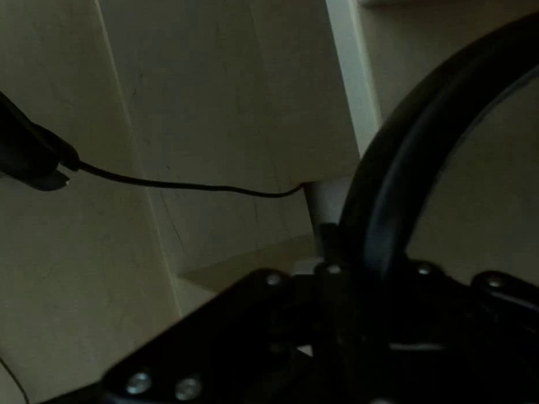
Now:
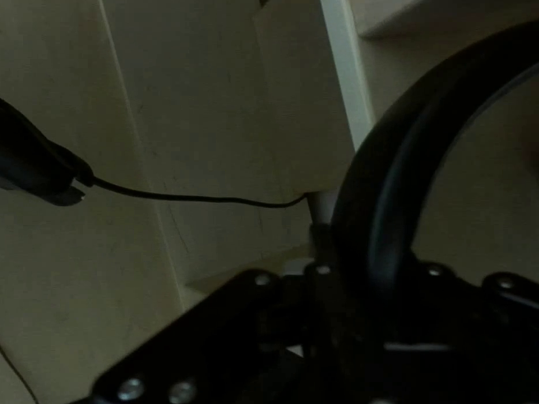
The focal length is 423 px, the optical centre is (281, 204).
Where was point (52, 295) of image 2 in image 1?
[41, 285]
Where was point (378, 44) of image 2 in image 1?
[382, 14]
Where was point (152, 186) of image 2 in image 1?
[144, 175]
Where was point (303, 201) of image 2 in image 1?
[300, 191]
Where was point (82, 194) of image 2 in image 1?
[66, 178]
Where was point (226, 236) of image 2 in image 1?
[220, 227]
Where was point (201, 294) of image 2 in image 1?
[198, 287]
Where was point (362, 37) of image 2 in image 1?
[364, 5]
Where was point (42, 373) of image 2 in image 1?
[31, 365]
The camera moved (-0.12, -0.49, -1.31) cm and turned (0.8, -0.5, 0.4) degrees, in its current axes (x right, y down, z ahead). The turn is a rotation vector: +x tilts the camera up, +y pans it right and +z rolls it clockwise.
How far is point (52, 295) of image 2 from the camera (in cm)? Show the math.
Match in image 1: (41, 285)
Lens distortion: small
Without the rotation = (41, 285) rotated by (-0.8, 0.5, -0.4) degrees = (46, 292)
Shift in x = 46 - 52 = -6 px, too small to triangulate
Depth by eye: about 56.3 cm
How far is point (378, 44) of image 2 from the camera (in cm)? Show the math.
Match in image 1: (382, 14)
Lens distortion: small
Without the rotation = (382, 14) rotated by (-0.8, 0.5, -0.4) degrees = (384, 20)
Shift in y = 20 - 44 = -24 px
Pixels from centre = 20 - 204 = -184 px
Depth = (focal length * move down - pixels from centre * move ahead) / shift = (423 * (-0.49) - (-184) * (-1.31)) / (-24) = (-207.27 - 241.04) / (-24) = -448.31 / (-24) = 18.7 cm
